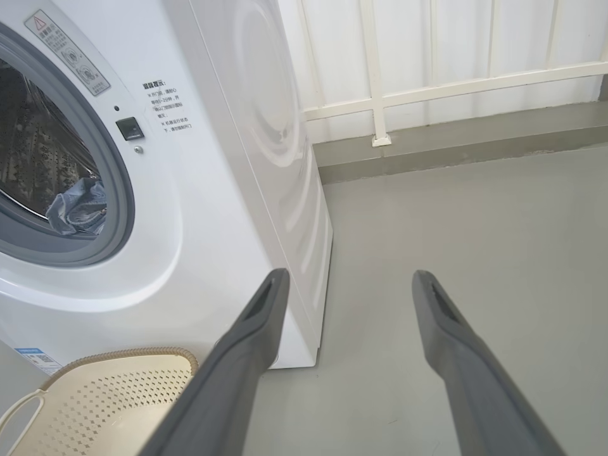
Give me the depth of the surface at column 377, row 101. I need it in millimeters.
Maybe 954mm.
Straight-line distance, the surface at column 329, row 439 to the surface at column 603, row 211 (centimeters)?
It's about 75.4cm.
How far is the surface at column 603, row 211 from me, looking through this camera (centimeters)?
Somewhere near 61.1cm.
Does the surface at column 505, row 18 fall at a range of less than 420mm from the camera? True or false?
False.
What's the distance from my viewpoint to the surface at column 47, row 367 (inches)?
Somewhere near 25.2in.
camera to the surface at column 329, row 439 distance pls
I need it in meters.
0.434m.
